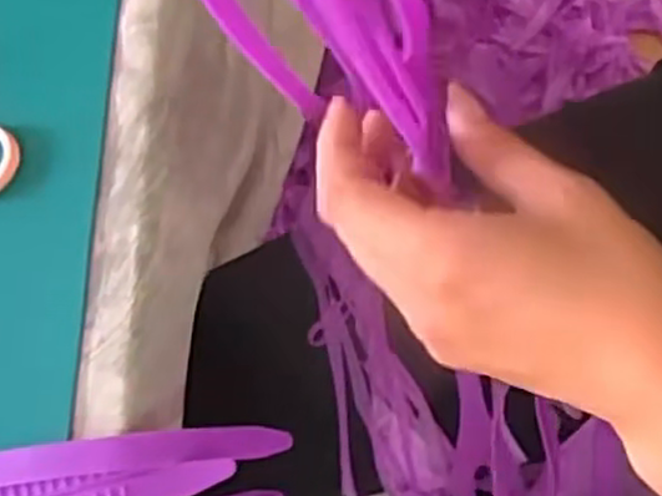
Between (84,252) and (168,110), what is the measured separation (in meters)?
0.060

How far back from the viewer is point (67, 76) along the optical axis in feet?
1.124

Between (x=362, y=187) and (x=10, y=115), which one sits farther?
(x=10, y=115)

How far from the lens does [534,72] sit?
768 mm

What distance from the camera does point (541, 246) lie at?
25.6cm

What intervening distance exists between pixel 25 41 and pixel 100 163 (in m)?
0.056

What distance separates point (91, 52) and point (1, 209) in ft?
0.213

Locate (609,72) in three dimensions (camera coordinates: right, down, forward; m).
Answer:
(0.249, -0.158, 0.761)

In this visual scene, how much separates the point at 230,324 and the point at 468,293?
0.280 meters

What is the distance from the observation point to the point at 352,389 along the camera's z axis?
43.7 cm

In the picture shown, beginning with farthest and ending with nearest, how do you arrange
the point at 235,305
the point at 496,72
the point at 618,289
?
the point at 496,72, the point at 235,305, the point at 618,289

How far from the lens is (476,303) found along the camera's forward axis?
0.253 metres

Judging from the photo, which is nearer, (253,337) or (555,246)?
(555,246)

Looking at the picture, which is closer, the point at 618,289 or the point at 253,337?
the point at 618,289

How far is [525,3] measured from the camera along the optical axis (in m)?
0.786

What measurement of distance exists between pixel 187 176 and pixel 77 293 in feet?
0.193

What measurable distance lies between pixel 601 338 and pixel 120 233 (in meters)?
0.174

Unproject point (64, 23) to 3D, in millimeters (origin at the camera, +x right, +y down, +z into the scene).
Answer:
(-95, -83, 345)

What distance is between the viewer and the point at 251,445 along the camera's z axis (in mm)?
335

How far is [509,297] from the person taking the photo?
0.252 m

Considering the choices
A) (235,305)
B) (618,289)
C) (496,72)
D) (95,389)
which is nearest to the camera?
(618,289)

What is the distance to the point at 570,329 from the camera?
250 mm

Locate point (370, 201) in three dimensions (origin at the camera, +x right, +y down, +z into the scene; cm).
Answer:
(1.3, -1.4, 26.7)
